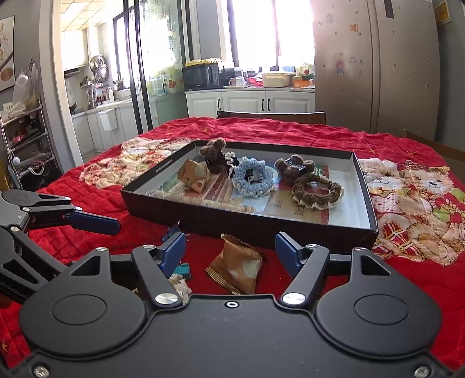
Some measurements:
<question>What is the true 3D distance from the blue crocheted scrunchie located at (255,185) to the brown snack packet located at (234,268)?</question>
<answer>5.9 inches</answer>
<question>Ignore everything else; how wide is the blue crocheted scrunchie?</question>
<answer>2.3 inches</answer>
